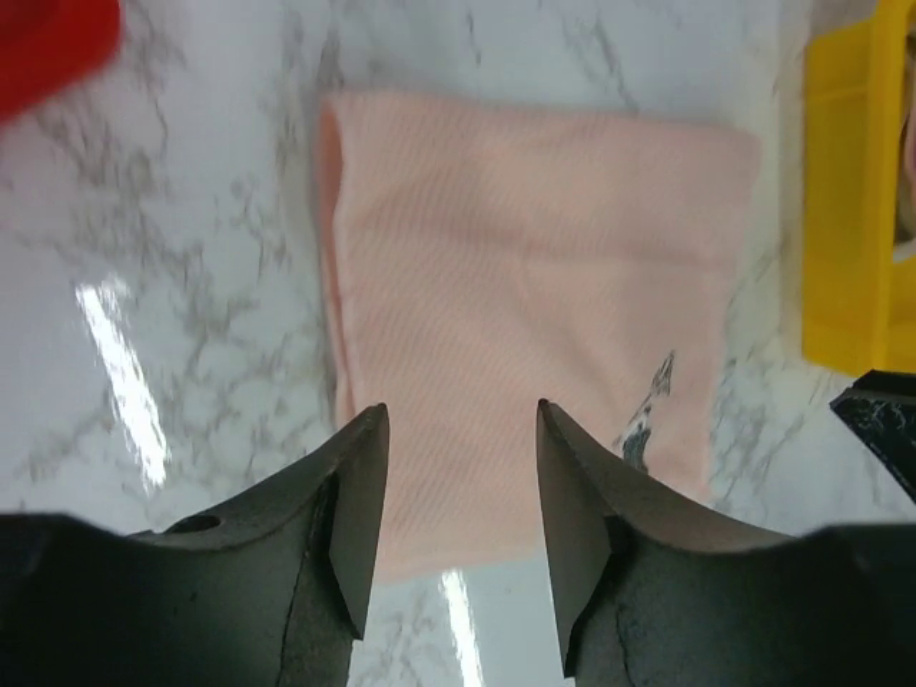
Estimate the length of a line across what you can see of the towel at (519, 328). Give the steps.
Actual size: about 26.1 cm
Edge pixels: (497, 559), (541, 111)
Apparent size = sqrt((541 - 497)^2 + (559 - 111)^2) = 450 px
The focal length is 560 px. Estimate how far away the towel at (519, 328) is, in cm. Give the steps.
Distance = focal length * actual size / apparent size = 560 * 26.1 / 450 = 32.5 cm
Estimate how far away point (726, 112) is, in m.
0.340
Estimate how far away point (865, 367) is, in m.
0.358
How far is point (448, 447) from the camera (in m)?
0.315
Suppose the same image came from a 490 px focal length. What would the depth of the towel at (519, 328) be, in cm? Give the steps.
Distance = focal length * actual size / apparent size = 490 * 26.1 / 450 = 28.4 cm
